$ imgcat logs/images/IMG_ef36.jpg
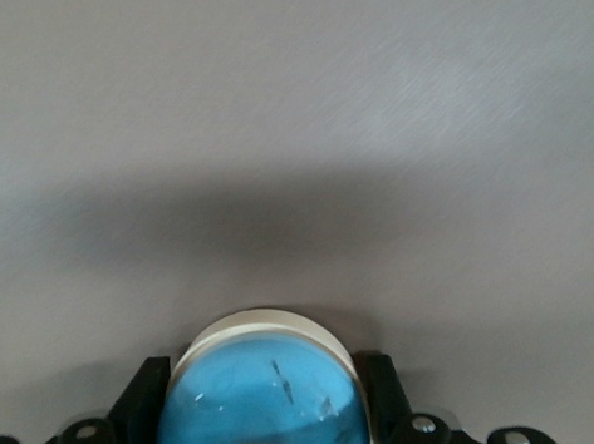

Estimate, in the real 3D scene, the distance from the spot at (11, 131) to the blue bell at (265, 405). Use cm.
11.7
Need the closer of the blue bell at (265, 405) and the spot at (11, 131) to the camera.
blue bell at (265, 405)
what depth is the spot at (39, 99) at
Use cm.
15.3
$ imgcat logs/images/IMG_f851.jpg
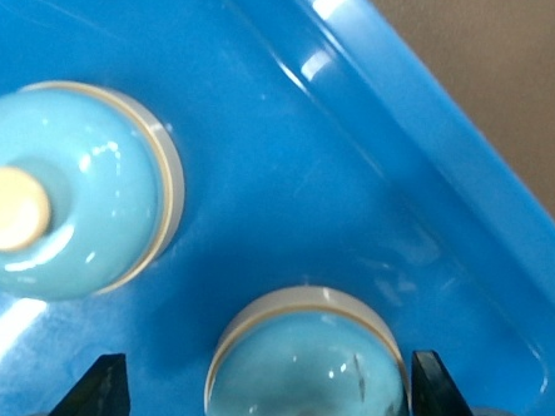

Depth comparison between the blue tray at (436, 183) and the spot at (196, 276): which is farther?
spot at (196, 276)
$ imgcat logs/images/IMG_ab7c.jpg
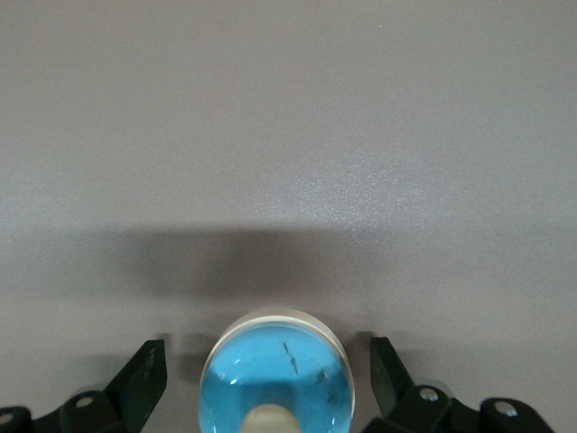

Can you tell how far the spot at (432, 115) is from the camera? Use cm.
15.4
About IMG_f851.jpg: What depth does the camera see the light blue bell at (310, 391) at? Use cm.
13.0
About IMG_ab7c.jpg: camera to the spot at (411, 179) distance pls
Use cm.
15.3
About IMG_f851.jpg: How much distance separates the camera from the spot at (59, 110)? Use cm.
12.7
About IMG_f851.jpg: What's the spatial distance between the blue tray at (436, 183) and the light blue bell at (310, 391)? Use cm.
6.5
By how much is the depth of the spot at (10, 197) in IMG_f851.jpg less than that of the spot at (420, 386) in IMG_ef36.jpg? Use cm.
3.9
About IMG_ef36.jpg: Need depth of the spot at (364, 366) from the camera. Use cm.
15.6
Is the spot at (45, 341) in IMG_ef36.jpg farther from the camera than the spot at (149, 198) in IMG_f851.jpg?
Yes.
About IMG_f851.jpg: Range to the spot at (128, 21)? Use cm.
14.9
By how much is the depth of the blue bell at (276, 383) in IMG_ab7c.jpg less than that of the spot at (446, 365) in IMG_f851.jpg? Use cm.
4.5
